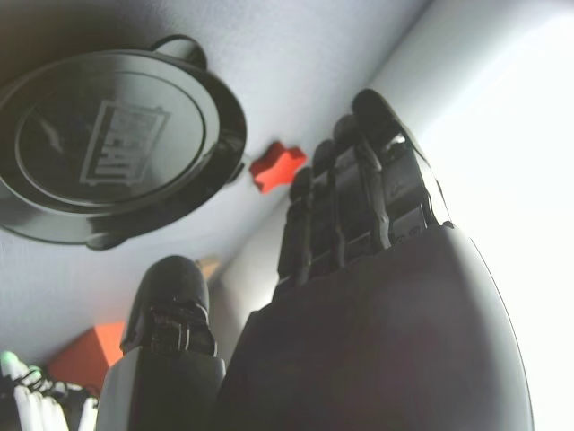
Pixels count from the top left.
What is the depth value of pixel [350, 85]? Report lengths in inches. 10.0
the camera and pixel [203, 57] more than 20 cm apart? No.
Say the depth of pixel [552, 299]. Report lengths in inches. 10.5
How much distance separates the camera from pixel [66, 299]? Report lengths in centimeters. 27.6
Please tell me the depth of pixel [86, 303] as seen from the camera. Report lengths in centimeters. 30.4
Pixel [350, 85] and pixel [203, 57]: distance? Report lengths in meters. 0.154
